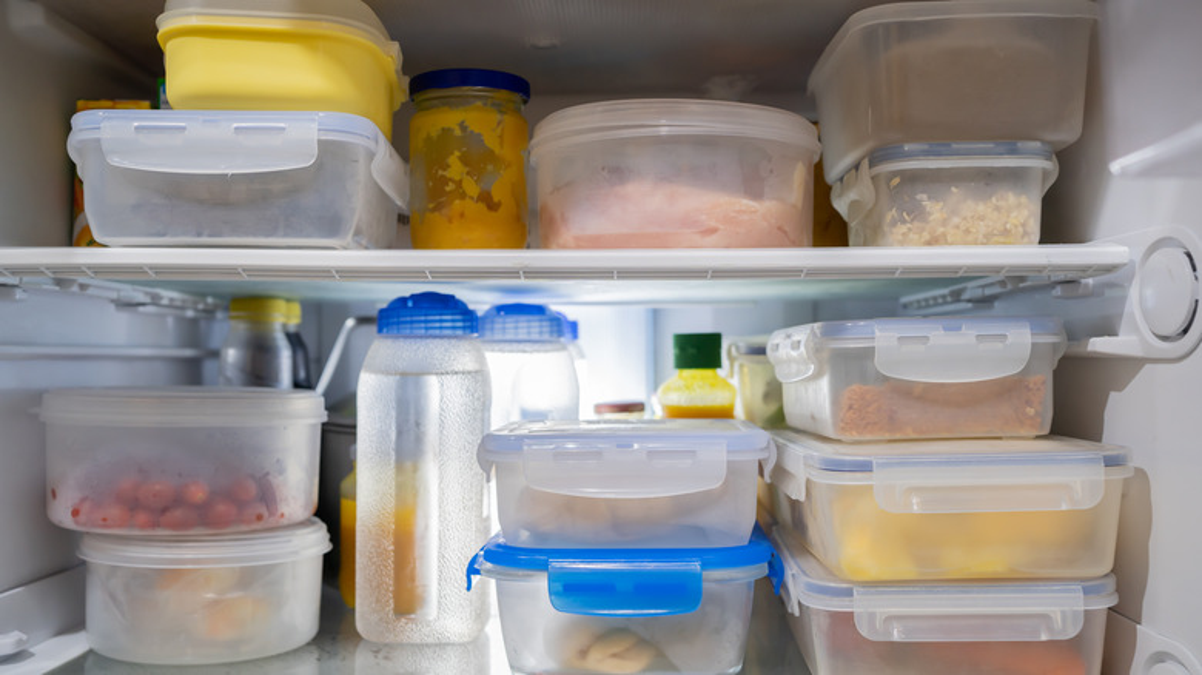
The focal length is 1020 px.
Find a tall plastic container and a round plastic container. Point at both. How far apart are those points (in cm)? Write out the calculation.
Tall plastic container: at (419, 475), depth ≈ 68.2 cm
Round plastic container: at (672, 176), depth ≈ 63.7 cm
Gap across the image ≈ 25.3 cm
Depth gap = 68.2 − 63.7 = 4.5 cm
Straight-line distance = √(gap across the image² + depth gap²) = √(25.3² + 4.5²) = 25.7 cm
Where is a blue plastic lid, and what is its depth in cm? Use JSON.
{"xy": [627, 575], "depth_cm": 59.2}
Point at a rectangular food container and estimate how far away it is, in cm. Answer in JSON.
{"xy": [951, 506], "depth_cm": 58.2}
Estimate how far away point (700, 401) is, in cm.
81.5
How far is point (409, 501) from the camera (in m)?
0.681
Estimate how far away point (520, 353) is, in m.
0.791
